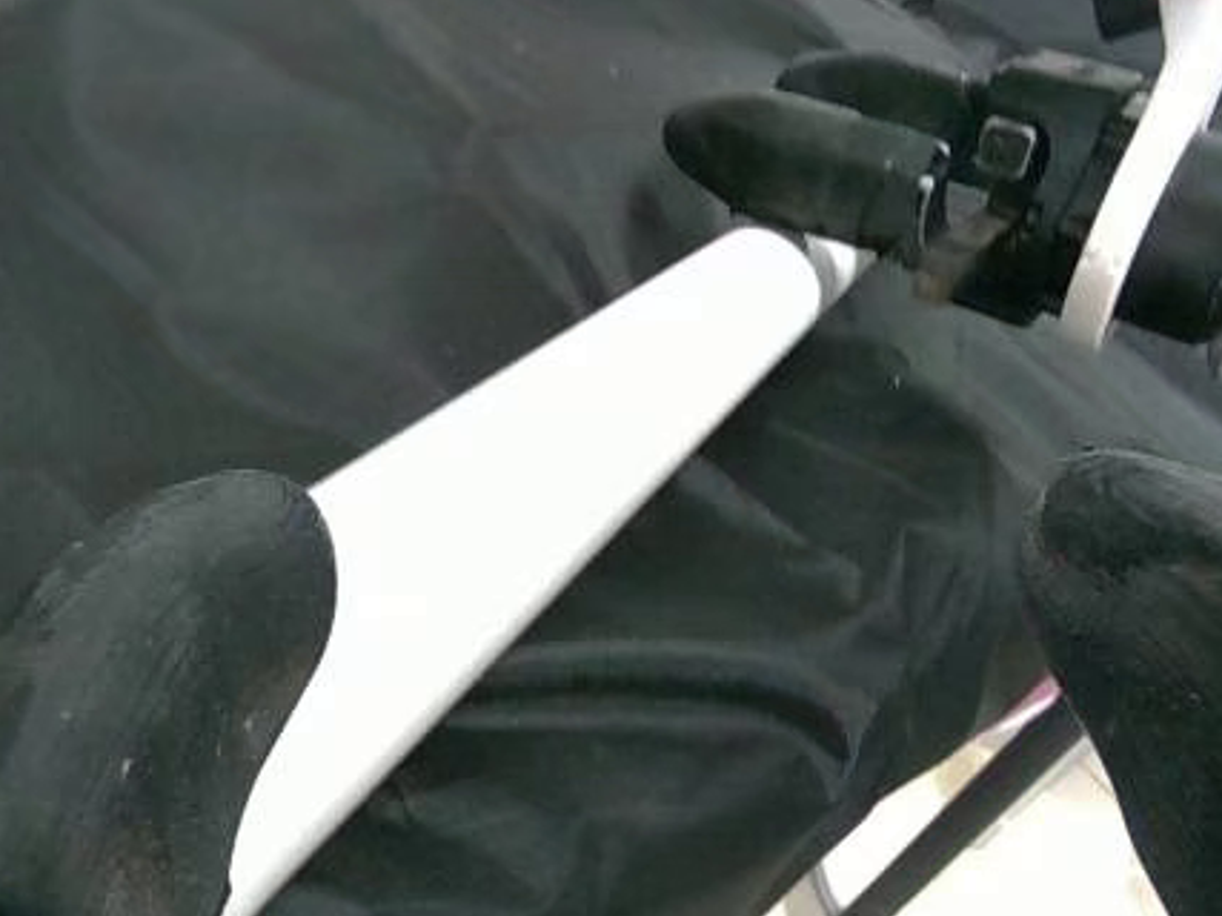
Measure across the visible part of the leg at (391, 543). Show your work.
Physical size ~ 3.5 cm
Edges: (321, 482), (507, 643)
Size in the image = sqrt((507 - 321)**2 + (643 - 482)**2) = 246 px
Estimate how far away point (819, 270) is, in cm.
26.9
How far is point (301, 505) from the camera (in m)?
0.094
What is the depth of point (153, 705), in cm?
6.6
